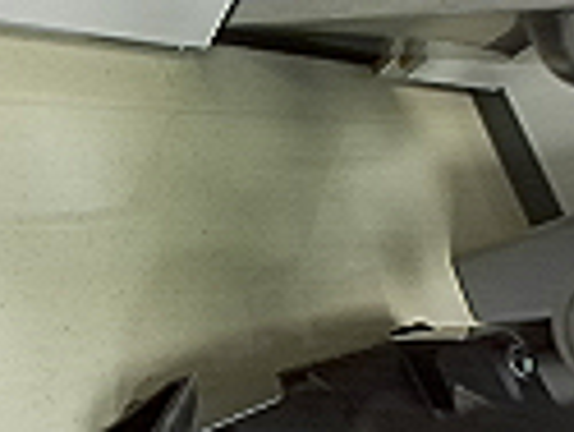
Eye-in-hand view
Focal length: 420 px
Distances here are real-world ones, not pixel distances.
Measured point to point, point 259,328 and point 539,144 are 111.7 cm apart.
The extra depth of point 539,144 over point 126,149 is 57.0 cm.
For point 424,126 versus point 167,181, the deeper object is point 424,126.
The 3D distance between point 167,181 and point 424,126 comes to 92.8 cm.
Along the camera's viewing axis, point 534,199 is 142.1 cm out.
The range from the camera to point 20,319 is 63.5 cm.
